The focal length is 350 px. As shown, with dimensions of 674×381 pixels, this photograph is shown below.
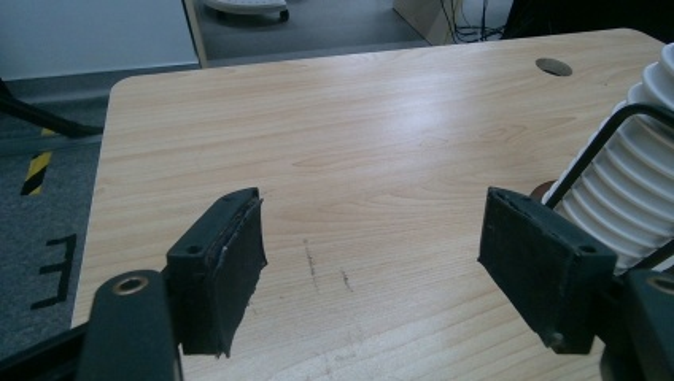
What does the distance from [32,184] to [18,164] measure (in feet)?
0.392

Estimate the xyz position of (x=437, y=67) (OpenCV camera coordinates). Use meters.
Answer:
(0.130, -0.160, 0.445)

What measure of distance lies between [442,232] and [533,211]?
18.8 cm

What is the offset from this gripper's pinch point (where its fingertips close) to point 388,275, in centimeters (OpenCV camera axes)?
(2.6, 5.2, 12.8)

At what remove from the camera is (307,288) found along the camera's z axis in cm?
23.2

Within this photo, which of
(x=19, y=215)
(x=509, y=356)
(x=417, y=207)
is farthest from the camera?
(x=19, y=215)

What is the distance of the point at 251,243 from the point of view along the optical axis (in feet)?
0.295

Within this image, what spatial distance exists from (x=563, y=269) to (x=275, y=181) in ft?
0.804

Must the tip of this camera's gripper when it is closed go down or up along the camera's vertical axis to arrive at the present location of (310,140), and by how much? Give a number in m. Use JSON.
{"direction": "up", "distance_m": 0.056}

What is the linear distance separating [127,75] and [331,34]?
96.3 centimetres

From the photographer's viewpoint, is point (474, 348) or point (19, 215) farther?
point (19, 215)

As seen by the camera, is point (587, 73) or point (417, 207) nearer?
point (417, 207)

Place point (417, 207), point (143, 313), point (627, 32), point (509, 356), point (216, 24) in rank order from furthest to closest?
point (216, 24), point (627, 32), point (417, 207), point (509, 356), point (143, 313)

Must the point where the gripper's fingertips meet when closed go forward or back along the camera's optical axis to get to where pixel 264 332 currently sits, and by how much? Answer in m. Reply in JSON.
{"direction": "forward", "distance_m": 0.097}

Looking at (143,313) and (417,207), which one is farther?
(417,207)

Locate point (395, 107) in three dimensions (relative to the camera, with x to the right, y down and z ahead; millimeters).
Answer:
(63, -92, 379)

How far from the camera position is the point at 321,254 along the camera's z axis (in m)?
0.250

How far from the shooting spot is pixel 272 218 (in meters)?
0.268

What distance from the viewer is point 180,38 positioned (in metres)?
1.292

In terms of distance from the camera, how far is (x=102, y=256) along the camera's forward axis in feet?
0.782

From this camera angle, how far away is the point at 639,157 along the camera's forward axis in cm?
19.1

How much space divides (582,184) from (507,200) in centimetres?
17.9

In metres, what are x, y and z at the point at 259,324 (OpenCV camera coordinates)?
(-0.048, 0.083, 0.213)

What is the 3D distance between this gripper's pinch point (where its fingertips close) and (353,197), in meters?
0.174

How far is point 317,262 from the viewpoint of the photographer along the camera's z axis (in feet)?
0.803

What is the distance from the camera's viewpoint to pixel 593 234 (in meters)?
0.228

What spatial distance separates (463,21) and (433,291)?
184.2 cm
